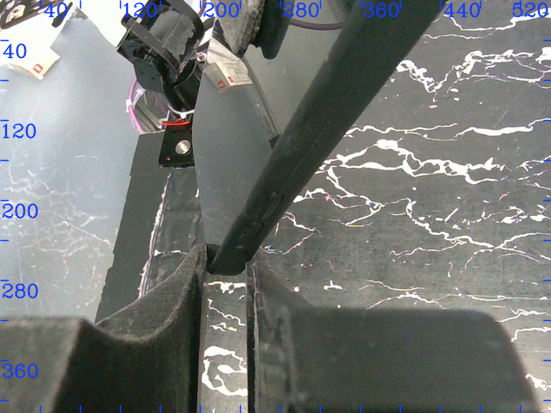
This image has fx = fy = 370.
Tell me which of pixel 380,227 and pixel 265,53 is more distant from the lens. pixel 380,227
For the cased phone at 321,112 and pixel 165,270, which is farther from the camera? pixel 165,270
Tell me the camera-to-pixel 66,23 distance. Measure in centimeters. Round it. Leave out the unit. 68
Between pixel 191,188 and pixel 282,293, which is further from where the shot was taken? pixel 191,188
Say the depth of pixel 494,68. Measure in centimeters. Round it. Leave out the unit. 40
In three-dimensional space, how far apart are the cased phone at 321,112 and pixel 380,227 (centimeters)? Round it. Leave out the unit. 32
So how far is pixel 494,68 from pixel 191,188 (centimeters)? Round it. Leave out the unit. 35
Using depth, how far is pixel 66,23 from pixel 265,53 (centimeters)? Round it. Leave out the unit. 78
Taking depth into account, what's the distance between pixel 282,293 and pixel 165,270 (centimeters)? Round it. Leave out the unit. 34
